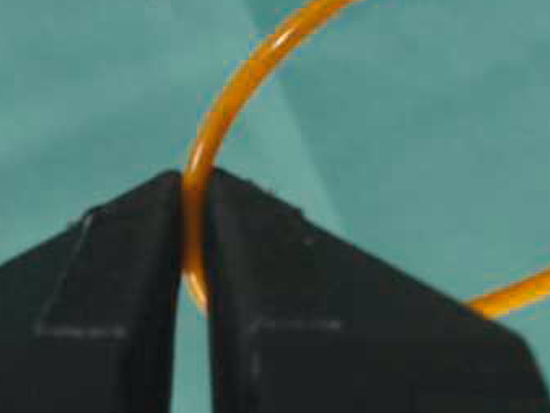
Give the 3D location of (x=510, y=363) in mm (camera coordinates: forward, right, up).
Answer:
(83, 18, -12)

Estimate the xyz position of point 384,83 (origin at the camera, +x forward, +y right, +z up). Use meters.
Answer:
(0.276, 0.028, 0.032)

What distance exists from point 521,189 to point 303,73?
0.213ft

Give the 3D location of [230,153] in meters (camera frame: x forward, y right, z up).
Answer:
(0.287, -0.012, 0.014)

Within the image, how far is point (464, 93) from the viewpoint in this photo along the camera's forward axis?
27.6 centimetres

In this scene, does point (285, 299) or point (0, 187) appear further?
point (0, 187)

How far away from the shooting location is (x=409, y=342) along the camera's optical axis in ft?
0.28

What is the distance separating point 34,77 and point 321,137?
8.0 cm

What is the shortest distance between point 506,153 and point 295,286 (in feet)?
0.64

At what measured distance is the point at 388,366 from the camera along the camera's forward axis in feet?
0.27

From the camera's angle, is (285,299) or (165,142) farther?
(165,142)

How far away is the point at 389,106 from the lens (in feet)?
0.91

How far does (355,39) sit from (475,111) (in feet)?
0.12

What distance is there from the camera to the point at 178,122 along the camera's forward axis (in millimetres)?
285

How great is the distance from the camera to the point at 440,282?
29.4cm

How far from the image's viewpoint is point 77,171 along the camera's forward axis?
292 millimetres

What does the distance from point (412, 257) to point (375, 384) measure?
21.5 cm

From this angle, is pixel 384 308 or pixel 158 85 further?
pixel 158 85

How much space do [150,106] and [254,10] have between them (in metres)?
0.04

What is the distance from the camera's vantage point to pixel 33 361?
0.260 feet

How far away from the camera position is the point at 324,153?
0.28m
